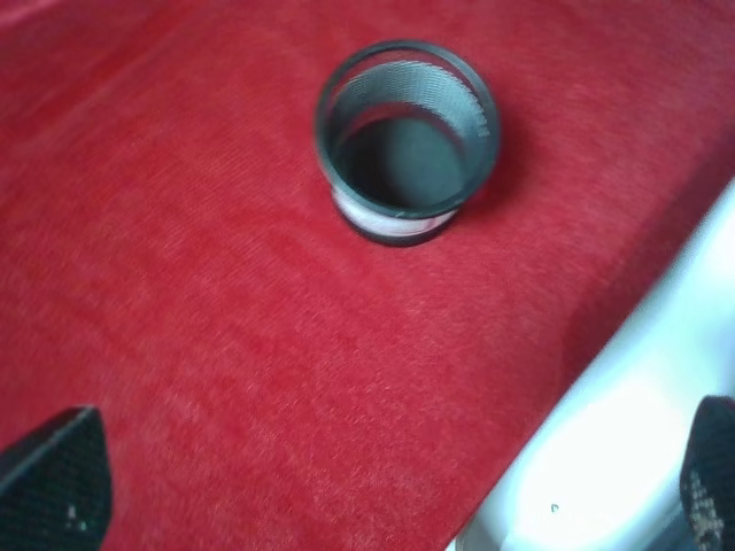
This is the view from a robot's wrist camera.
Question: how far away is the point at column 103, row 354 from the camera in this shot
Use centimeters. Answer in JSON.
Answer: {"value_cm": 41.4}

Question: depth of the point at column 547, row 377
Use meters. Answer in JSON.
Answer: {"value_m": 0.415}

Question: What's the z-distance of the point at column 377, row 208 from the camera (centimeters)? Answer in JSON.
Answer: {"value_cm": 35.6}

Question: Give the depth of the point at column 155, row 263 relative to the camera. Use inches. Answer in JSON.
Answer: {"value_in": 16.6}

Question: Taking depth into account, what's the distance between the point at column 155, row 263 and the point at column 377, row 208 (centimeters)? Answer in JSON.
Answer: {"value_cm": 15.1}

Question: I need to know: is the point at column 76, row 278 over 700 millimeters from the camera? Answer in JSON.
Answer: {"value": false}

